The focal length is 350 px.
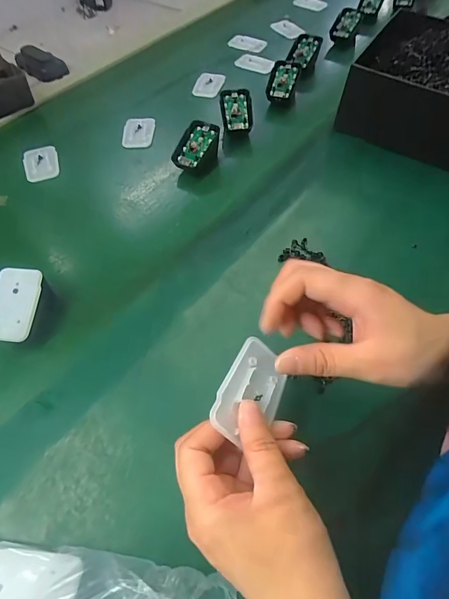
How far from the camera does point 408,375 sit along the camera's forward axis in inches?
7.77

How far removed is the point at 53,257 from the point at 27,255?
4.9 centimetres

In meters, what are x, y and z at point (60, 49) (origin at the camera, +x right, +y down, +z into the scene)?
(-0.319, -0.486, 0.677)

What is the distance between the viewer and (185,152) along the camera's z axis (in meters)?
0.451

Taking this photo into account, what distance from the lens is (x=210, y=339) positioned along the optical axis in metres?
0.350

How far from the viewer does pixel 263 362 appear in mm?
240

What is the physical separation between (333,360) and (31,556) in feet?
0.777

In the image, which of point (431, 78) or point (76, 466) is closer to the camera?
point (76, 466)

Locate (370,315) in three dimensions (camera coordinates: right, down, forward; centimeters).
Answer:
(8.5, 0.9, 20.1)

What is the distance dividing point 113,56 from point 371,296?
74.9 centimetres

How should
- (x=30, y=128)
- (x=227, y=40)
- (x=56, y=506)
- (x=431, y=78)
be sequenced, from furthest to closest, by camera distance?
1. (x=227, y=40)
2. (x=30, y=128)
3. (x=431, y=78)
4. (x=56, y=506)

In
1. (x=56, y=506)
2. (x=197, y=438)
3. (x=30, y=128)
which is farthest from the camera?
(x=30, y=128)

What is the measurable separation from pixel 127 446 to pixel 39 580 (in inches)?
3.70

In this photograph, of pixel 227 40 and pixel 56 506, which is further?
pixel 227 40

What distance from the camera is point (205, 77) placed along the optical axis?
583 mm

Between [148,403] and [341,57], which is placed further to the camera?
[341,57]

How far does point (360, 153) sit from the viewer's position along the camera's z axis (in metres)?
0.473

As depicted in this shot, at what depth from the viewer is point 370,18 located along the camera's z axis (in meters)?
0.678

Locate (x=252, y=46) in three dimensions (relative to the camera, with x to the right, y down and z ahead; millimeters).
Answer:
(51, -456, 627)

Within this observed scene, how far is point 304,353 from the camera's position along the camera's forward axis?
0.696 feet

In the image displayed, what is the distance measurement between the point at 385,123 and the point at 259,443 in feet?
1.379

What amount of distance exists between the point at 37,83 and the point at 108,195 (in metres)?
0.210

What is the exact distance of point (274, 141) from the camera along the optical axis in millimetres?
493
